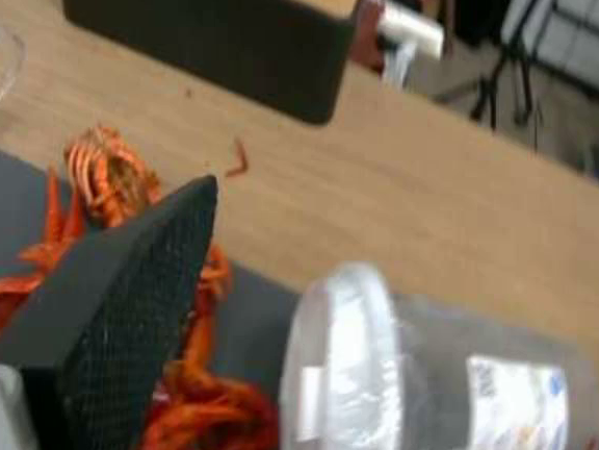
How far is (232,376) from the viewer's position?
276mm

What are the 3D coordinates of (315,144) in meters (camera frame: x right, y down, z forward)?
(0.014, -0.049, 0.409)

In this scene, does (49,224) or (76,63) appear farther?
(76,63)

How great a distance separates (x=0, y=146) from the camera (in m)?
0.340

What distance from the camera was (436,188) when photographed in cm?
40.6

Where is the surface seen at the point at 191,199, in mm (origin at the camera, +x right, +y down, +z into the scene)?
(-23, -4, 115)

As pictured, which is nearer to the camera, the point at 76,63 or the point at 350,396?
the point at 350,396

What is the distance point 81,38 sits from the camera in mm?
418

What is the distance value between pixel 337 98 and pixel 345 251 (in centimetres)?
11.9

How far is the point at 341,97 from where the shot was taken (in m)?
0.458

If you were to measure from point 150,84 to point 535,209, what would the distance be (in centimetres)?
32.5

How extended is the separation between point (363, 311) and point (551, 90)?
2222 mm

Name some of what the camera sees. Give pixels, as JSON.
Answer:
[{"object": "clear lidded container", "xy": [441, 407]}]

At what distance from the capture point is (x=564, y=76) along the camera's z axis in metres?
2.183

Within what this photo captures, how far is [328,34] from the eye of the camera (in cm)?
37.5

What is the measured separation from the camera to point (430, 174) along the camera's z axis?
0.416 metres

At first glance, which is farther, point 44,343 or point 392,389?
point 392,389

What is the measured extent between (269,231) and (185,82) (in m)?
0.133
